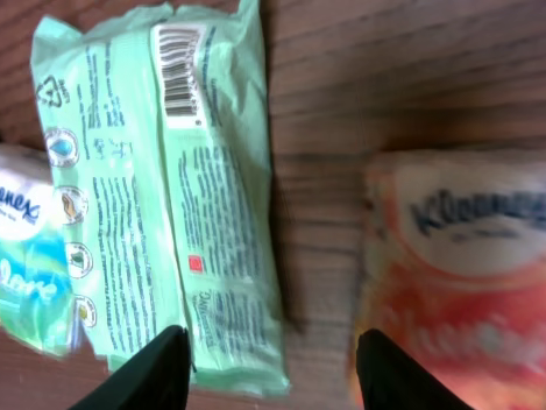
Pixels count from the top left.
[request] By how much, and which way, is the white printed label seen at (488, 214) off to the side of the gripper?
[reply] right 4.7 cm
